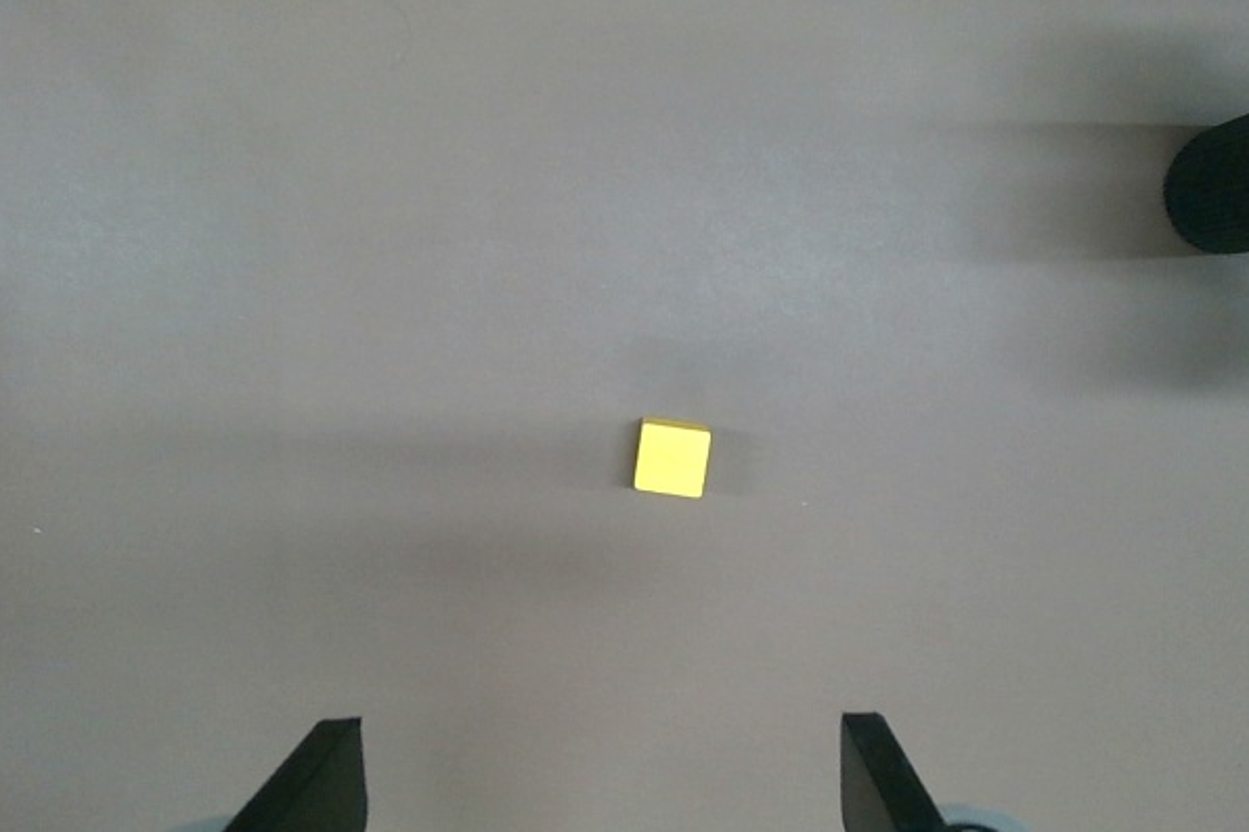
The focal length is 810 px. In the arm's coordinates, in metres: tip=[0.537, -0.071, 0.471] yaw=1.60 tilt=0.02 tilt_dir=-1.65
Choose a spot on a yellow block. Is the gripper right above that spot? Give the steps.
Yellow block: at (673, 460)
Going straight down, the gripper lands at: (650, 450)
Gap right in the image ≈ 0.017 m
Gap up in the image ≈ -0.006 m
Image right, in the arm's axes = (cos(yaw), sin(yaw)) = (cos(1.60), sin(1.60)) = (-0.029, 1.000)
Image up, in the arm's axes = (-sin(yaw), cos(yaw)) = (-1.000, -0.029)
Move = gap right × image right + gap up × image up = 0.017 × (-0.029, 1.000) + (-0.006) × (-1.000, -0.029) = (0.006, 0.017) m
Target = tip + move = (0.537, -0.071) + (0.006, 0.017) = (0.543, -0.054) m
Length of the move = √(0.006² + 0.017²) = 0.018 m
Lined up (within 0.02 m)? 0.018 < 0.02, so yes
